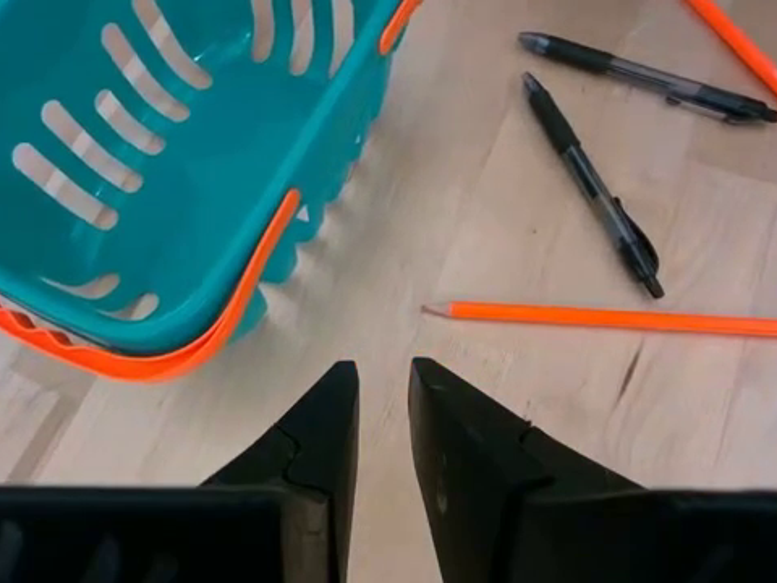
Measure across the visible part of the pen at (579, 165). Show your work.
Real size ≈ 13.8 cm
Edge pixels: (523, 80), (663, 291)
Size in the image = √((663 − 523)² + (291 − 80)²) = 253 px
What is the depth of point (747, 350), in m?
0.24
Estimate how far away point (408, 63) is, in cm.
31.2
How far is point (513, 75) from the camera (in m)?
0.30
